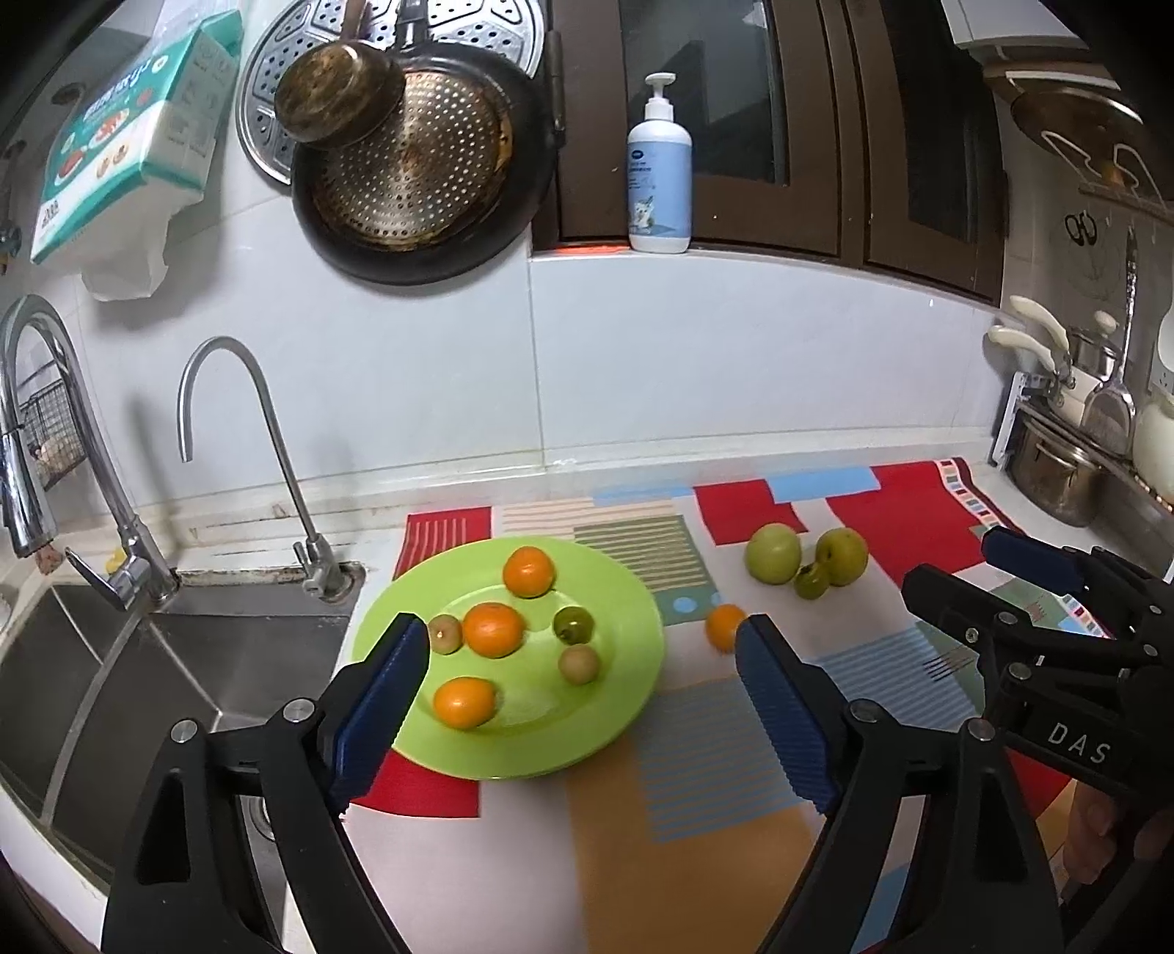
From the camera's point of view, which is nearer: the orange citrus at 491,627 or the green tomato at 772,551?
Looks like the orange citrus.

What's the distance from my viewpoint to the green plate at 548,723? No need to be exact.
Roughly 25 centimeters from the viewpoint.

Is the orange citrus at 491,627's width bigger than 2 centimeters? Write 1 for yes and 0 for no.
1

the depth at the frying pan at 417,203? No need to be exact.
The camera is 27 centimeters from the frying pan at 417,203.

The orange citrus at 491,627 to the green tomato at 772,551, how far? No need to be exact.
The distance is about 22 centimeters.

